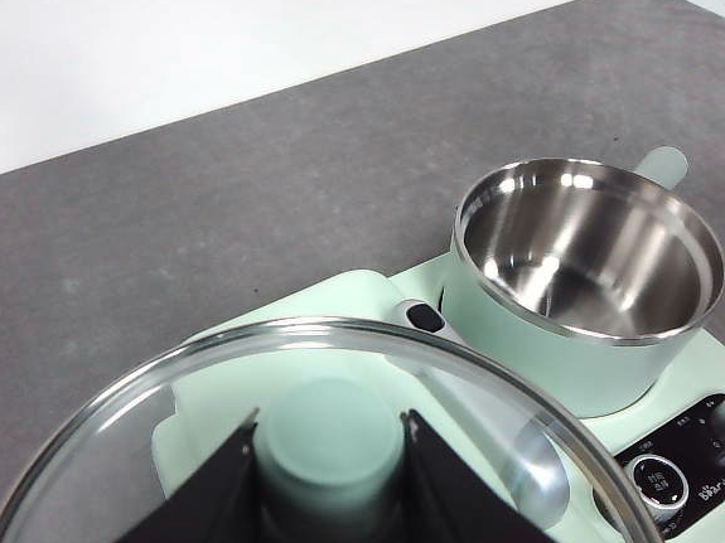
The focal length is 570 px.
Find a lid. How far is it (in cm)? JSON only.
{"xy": [339, 397], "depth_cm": 11.5}
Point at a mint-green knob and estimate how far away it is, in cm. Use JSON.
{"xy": [328, 440], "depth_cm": 10.6}
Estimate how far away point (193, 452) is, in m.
0.165
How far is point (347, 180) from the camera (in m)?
0.610
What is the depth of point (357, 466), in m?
0.102
